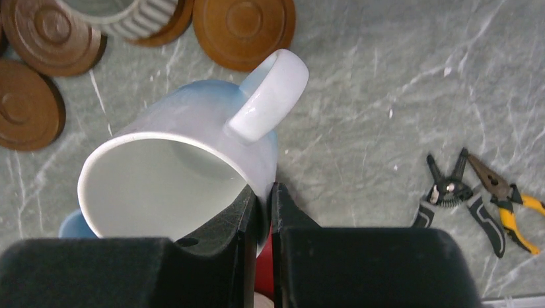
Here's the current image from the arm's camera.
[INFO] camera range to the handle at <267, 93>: 12cm
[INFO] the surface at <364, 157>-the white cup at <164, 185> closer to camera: the white cup at <164, 185>
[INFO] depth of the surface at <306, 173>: 35cm
